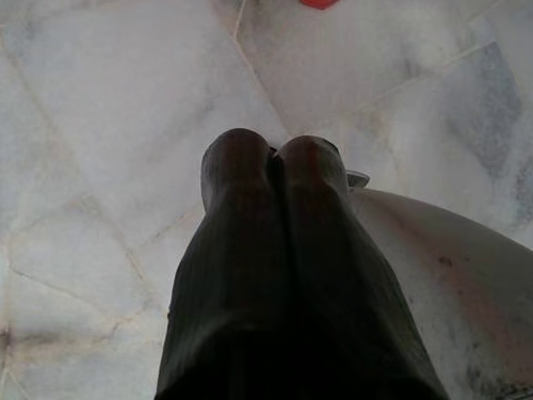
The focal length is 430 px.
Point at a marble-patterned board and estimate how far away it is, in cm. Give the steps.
Pixel: (140, 79)
Edges: (66, 138), (230, 38)
Span in the image = √((230 − 66)² + (138 − 38)²) = 192 px
Real span ≈ 28.2 cm
Distance = focal length × real span ÷ span in the image = 430 × 28.2 ÷ 192 = 63.2 cm
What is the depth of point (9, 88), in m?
0.629
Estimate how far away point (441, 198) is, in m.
0.650
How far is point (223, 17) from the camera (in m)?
0.633
